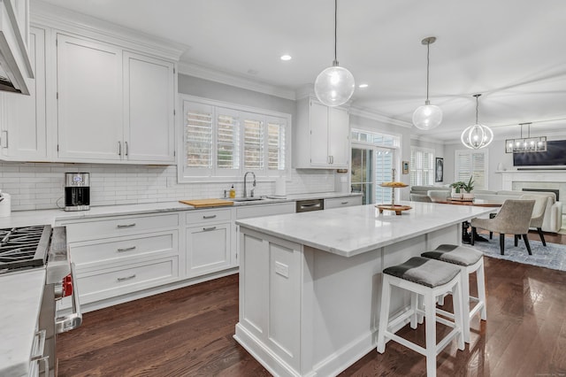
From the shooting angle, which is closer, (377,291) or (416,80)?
(377,291)

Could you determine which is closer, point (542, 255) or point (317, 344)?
point (317, 344)

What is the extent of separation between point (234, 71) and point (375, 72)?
1868mm

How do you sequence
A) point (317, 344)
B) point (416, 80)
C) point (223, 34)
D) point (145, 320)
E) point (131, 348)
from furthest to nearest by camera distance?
point (416, 80), point (223, 34), point (145, 320), point (131, 348), point (317, 344)

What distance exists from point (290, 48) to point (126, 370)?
3.20m

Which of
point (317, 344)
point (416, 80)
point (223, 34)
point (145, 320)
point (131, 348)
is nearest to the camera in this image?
point (317, 344)

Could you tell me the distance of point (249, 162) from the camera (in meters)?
4.26

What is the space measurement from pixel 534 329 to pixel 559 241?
429 centimetres

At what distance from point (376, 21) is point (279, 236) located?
7.21 ft

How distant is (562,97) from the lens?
5.05m

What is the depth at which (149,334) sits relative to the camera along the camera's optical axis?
226 cm

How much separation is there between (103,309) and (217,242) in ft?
3.96

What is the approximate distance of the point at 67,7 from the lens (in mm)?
2467

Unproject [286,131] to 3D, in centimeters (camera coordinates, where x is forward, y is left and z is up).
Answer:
(470, -5, 91)

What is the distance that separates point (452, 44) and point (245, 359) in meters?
3.54

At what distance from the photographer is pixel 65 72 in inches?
102

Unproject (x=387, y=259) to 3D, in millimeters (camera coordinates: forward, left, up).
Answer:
(2188, -774, -526)

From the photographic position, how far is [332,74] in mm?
2242

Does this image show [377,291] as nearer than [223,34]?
Yes

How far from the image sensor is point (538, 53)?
330 cm

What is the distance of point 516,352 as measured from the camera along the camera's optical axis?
80.3 inches

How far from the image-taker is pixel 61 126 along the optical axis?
2.57m

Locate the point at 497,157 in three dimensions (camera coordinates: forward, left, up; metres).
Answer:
(9.77, -7.07, 1.01)
